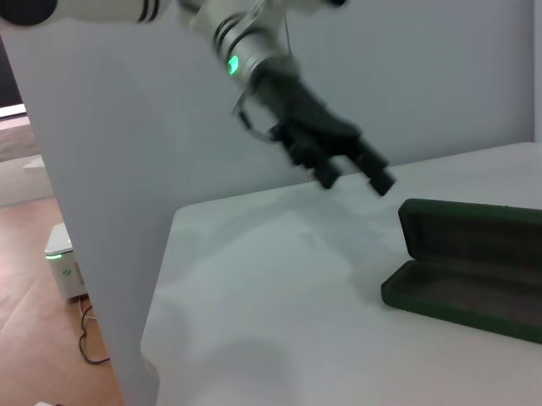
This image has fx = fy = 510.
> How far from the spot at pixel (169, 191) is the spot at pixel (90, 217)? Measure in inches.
4.7
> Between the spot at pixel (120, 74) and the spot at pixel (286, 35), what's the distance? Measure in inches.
9.0
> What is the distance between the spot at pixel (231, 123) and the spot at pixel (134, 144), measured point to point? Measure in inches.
5.5
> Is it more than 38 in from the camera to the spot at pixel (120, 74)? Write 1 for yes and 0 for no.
0
